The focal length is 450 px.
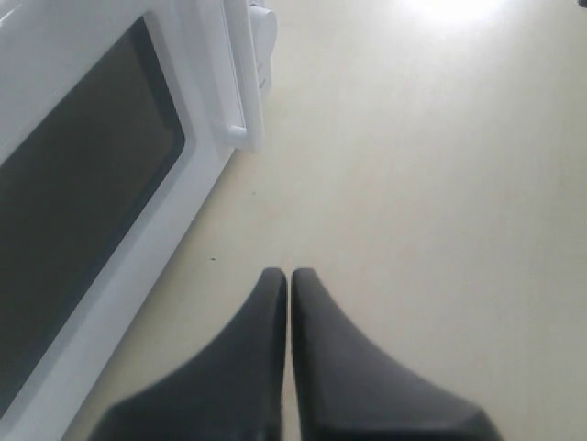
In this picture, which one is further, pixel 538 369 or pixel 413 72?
pixel 413 72

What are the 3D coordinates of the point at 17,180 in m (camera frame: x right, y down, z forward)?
(-0.133, -0.010, 0.222)

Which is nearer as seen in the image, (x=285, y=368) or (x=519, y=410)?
(x=285, y=368)

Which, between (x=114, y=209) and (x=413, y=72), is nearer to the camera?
(x=114, y=209)

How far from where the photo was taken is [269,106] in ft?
1.63

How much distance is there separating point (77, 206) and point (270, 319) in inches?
8.69

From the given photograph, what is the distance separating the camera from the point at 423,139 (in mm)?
454

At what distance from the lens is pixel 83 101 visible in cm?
24.6

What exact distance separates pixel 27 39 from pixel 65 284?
14.9 cm

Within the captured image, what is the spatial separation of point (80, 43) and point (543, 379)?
0.36 meters

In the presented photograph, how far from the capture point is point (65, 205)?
0.26 meters

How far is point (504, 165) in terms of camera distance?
42.9 centimetres

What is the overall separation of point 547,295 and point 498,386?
0.280 feet

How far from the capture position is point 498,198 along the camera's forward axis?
0.41 metres

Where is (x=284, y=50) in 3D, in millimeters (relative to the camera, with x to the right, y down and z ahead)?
(-8, -181, 548)

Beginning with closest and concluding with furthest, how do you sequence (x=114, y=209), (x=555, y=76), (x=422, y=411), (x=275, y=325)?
(x=422, y=411)
(x=275, y=325)
(x=114, y=209)
(x=555, y=76)

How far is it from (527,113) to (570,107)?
4.4cm

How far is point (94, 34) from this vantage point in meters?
0.23

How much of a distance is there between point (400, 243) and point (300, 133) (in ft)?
0.52

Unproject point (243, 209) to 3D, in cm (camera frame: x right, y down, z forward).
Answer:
(-4.5, 0.9, 42.0)

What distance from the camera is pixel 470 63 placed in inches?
20.13

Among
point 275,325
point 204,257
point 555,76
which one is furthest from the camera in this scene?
point 555,76

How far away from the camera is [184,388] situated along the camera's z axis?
63 mm
